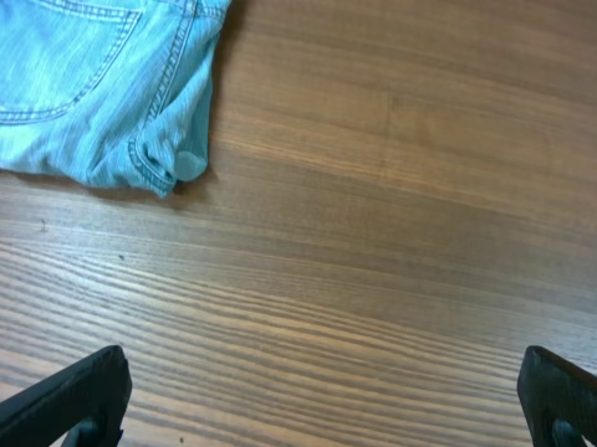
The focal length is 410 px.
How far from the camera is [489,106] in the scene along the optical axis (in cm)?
40.2

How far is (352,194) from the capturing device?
0.355 m

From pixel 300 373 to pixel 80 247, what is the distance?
0.193 m

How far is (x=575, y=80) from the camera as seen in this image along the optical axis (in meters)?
0.426

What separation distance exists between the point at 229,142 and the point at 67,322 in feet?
0.617

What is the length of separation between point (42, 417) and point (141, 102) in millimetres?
289

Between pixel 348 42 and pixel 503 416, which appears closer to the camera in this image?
pixel 503 416

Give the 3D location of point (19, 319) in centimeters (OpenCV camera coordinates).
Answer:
(-19.8, 6.9, 30.0)

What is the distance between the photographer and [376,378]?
30.6 cm

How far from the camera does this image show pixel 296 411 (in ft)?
0.963

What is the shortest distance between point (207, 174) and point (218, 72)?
10.6 cm

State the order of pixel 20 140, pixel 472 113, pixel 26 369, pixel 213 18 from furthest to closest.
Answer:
pixel 472 113 > pixel 213 18 > pixel 20 140 > pixel 26 369

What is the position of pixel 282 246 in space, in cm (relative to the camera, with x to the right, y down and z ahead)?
(-1.2, 1.9, 33.4)

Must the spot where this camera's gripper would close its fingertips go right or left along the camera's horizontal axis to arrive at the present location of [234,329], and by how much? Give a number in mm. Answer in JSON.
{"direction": "left", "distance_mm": 54}

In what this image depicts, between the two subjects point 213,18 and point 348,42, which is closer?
point 213,18

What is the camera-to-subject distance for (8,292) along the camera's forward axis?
30.5 cm

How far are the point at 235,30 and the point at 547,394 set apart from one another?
0.412 metres

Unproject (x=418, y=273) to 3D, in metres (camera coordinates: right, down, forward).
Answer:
(0.102, 0.043, 0.336)

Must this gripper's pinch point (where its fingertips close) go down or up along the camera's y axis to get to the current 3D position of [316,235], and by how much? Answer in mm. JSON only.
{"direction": "up", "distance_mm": 24}

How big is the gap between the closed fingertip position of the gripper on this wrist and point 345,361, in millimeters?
227

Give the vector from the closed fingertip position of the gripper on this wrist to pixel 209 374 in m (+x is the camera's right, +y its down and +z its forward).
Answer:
(-0.070, 0.076, 0.203)

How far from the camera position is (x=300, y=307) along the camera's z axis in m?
0.319

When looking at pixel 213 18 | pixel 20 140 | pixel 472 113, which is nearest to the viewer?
pixel 20 140

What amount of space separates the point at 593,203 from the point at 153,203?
41.0 cm

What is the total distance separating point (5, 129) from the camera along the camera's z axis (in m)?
0.321

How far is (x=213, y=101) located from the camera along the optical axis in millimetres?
375

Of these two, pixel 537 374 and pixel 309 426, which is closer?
pixel 537 374
